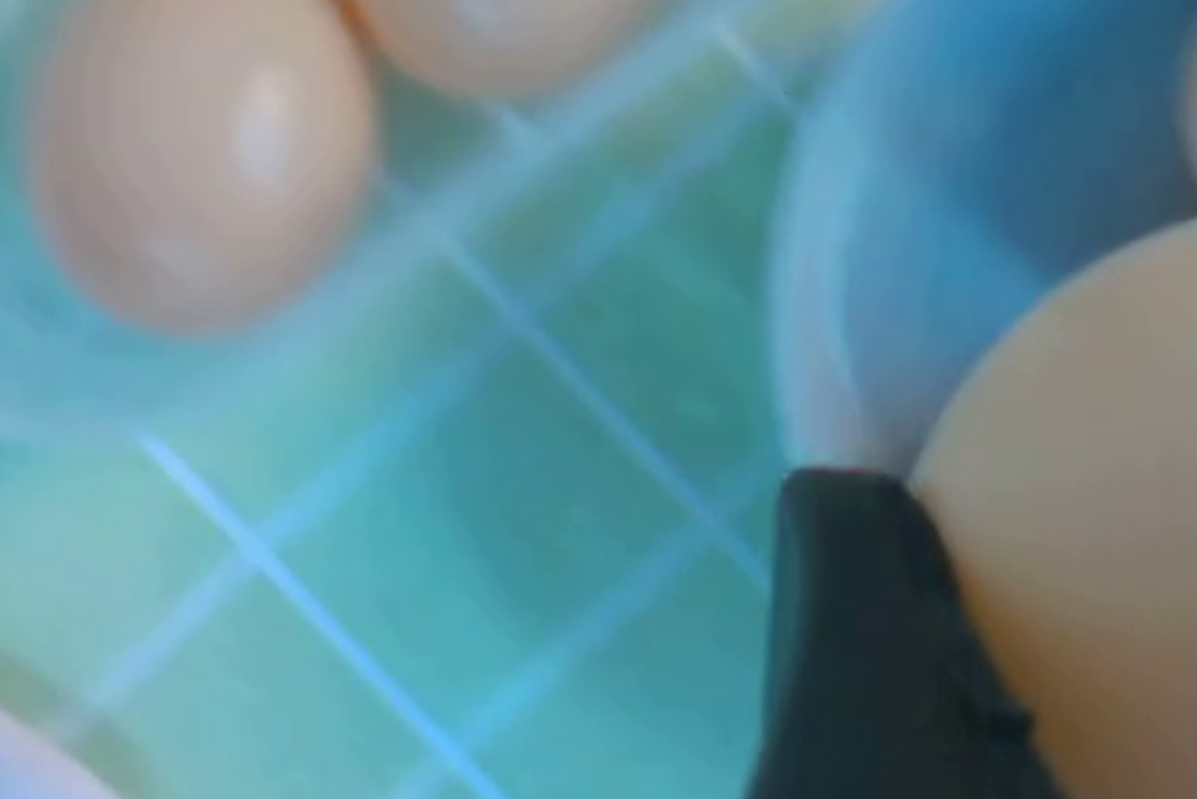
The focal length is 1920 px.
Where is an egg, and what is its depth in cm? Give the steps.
Pixel: (203, 108)
Opposite edges: (46, 235), (348, 34)
Size in the image = sqrt((348 - 46)^2 + (235 - 34)^2) = 363 px
True size: about 4.4 cm
Distance = focal length * true size / size in the image = 1920 * 4.4 / 363 = 23.3 cm
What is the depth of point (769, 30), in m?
0.270
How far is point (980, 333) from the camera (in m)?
0.270
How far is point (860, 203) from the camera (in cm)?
26.8
